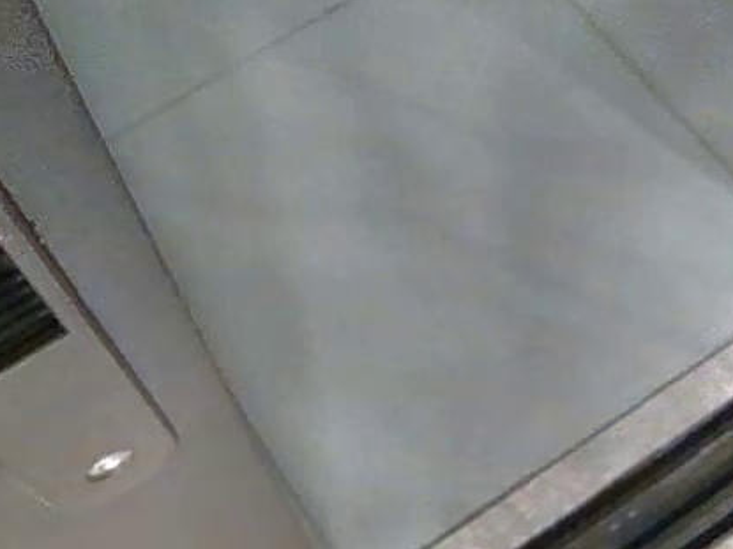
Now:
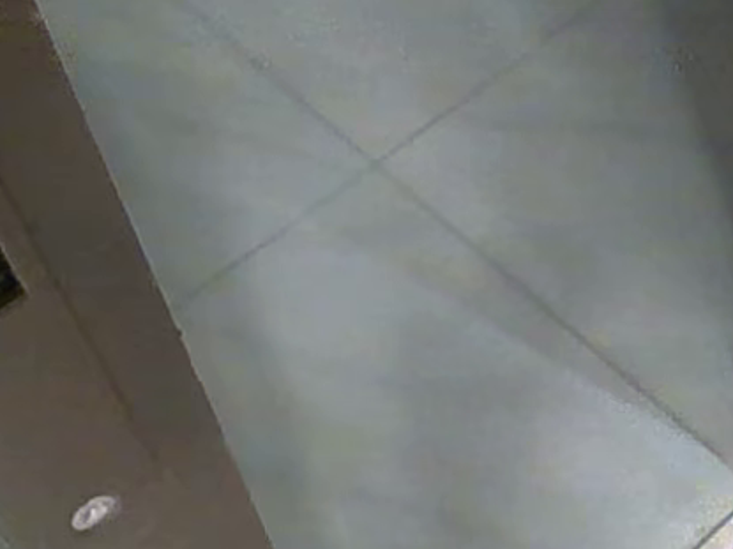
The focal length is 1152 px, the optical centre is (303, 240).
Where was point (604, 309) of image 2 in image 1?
[705, 89]
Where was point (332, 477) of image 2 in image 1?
[425, 217]
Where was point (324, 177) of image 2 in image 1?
out of view
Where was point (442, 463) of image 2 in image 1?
[530, 216]
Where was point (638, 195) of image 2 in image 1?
out of view
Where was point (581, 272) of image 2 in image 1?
[687, 51]
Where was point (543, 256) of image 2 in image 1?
[651, 30]
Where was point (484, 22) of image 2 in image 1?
out of view
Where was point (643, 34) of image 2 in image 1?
out of view
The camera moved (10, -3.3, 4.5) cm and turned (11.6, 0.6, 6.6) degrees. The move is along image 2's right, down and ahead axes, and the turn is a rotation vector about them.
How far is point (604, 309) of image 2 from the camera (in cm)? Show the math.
Same point in image 1: (705, 89)
Lens distortion: small
Corrected for the turn = (705, 89) rotated by (-11.6, -0.6, -6.6) degrees = (681, 279)
Parallax in x = 681 − 604 = 77 px
Pixels from centre = 681 − 303 = 378 px
Depth = (focal length × move right − pixels from centre × move ahead) ÷ parallax = (1152 × 10 − 378 × 4.5) ÷ 77 = (11520 − 1701) ÷ 77 = 9819 ÷ 77 = 127.5 cm
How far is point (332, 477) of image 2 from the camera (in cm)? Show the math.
Same point in image 1: (425, 217)
Lens distortion: small
Corrected for the turn = (425, 217) rotated by (-11.6, -0.6, -6.6) degrees = (425, 438)
Parallax in x = 425 − 332 = 93 px
Pixels from centre = 425 − 303 = 122 px
Depth = (focal length × move right − pixels from centre × move ahead) ÷ parallax = (1152 × 10 − 122 × 4.5) ÷ 93 = (11520 − 549) ÷ 93 = 10971 ÷ 93 = 118.0 cm
